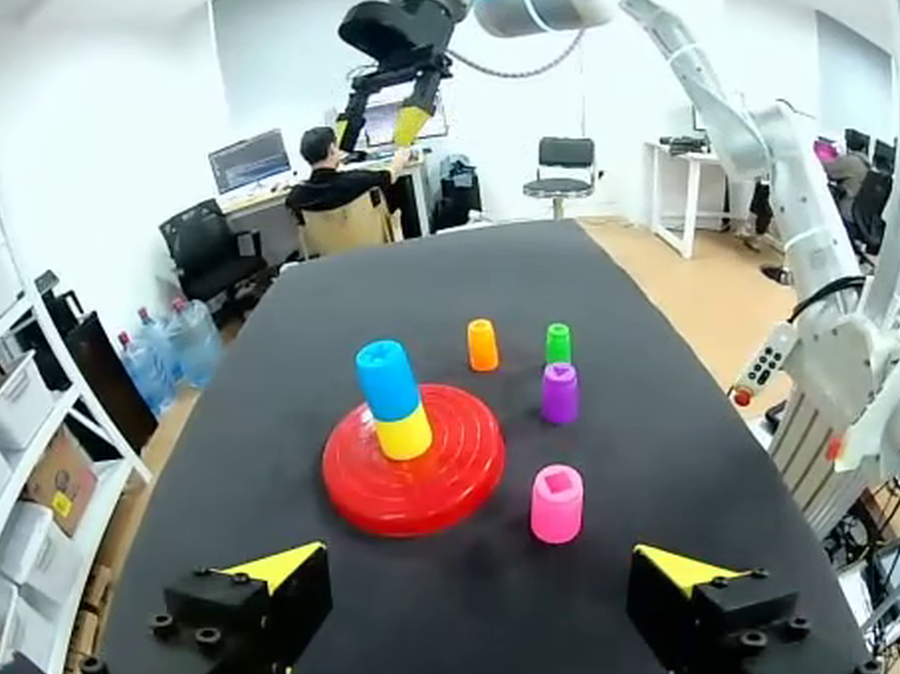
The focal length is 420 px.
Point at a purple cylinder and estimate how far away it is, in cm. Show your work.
Pixel: (562, 399)
Endpoints: (560, 363), (560, 423)
Size in pixels = 423 − 363 = 60 px
Actual size ≈ 5.8 cm
Distance = focal length × actual size / size in pixels = 420 × 5.8 / 60 = 40.6 cm
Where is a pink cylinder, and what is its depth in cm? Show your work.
Pixel: (558, 488)
Endpoints: (532, 504), (581, 504)
Size in pixels = 581 − 532 = 49 px
Actual size ≈ 3.6 cm
Distance = focal length × actual size / size in pixels = 420 × 3.6 / 49 = 30.9 cm
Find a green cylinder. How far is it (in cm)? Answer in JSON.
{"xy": [558, 332], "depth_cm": 43.9}
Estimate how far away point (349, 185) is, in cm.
176.1
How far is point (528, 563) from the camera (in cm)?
29.7
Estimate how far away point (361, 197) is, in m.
1.835
